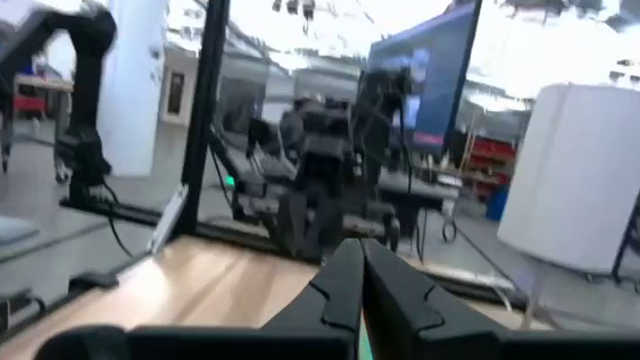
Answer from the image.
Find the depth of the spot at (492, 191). 16.5 feet
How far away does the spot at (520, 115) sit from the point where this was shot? 15.1 feet
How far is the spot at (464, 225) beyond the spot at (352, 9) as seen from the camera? 4.5 feet
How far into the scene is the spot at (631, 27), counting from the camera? 12.8 feet
